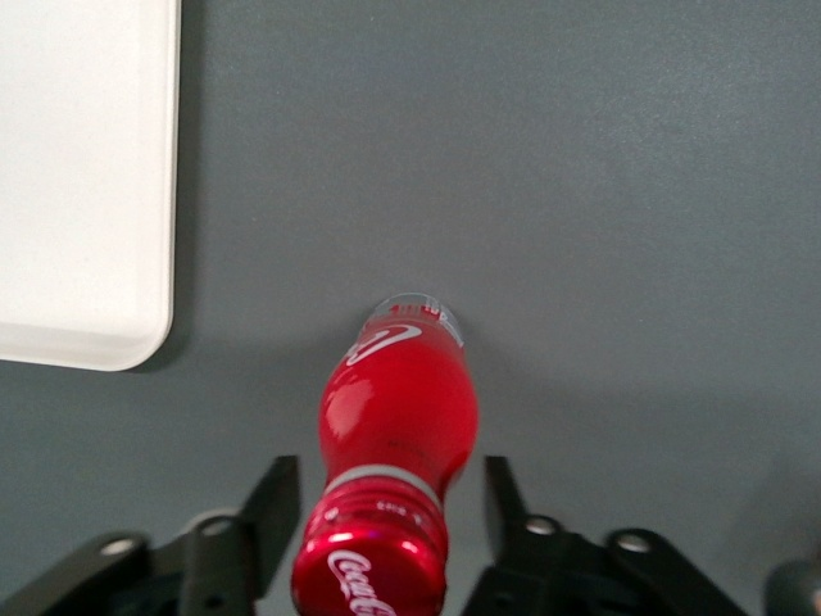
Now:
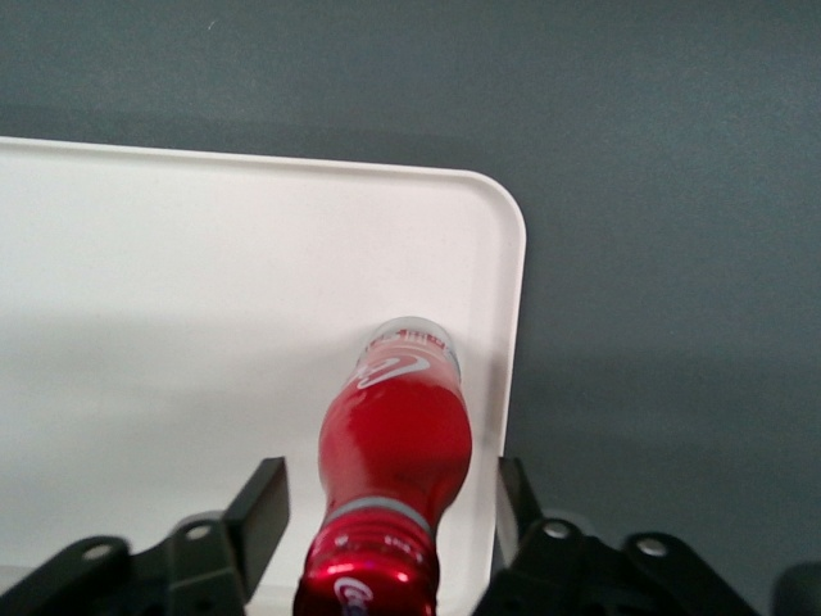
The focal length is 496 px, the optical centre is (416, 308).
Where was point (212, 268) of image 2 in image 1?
out of view
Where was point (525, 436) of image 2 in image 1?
[211, 145]
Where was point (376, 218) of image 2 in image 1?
out of view
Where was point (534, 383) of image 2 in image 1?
[217, 79]
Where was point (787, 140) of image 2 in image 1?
out of view
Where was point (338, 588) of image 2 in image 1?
moved
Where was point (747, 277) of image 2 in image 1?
out of view
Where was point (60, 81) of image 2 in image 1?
out of view
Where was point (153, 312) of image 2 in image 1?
out of view
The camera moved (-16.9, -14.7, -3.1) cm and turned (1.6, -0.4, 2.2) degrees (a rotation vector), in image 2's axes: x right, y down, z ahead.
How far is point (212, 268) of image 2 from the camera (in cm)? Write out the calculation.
Same point in image 1: out of view, so can't triangulate
Depth by eye ≈ 27.1 cm
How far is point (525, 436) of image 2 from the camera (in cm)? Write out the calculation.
Same point in image 1: (211, 145)
Lens distortion: small
With the camera's turn undone = (211, 145) rotated by (-1.6, 0.4, -2.2) degrees = (211, 168)
Disparity in x = 211 - 525 = -314 px
Pixels from centre = 211 - 416 = -205 px
Depth = (focal length × move right - pixels from centre × move ahead) / disparity = (496 × (-16.9) - (-205) × (-3.1)) / (-314) = (-8382.4 - 635.5) / (-314) = -9017.9 / (-314) = 28.7 cm
